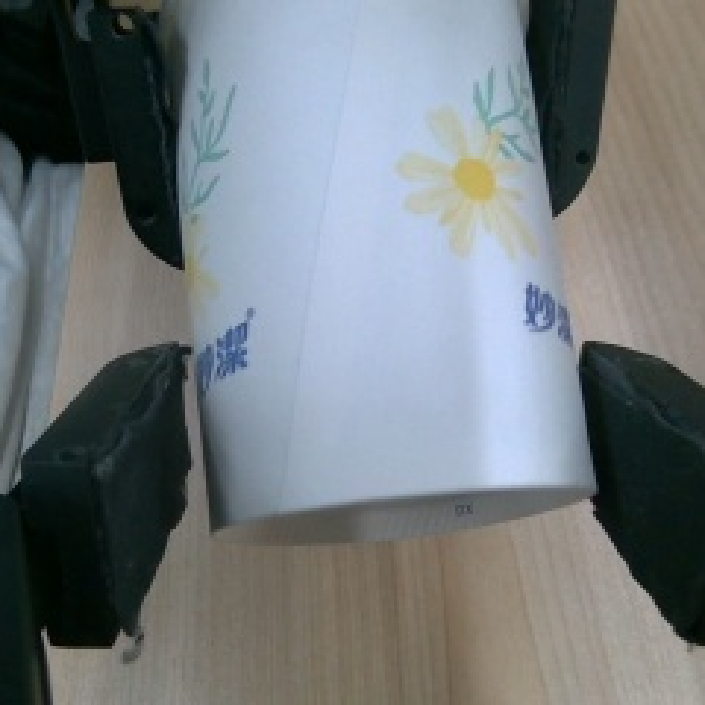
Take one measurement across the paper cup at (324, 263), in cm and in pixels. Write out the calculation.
Physical span ≈ 4.7 cm
Opposite edges: (189, 280), (551, 237)
Span in pixels = sqrt((551 - 189)^2 + (280 - 237)^2) = 365 px
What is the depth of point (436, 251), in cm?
7.4
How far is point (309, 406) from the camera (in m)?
0.086
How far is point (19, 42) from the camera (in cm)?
27.7
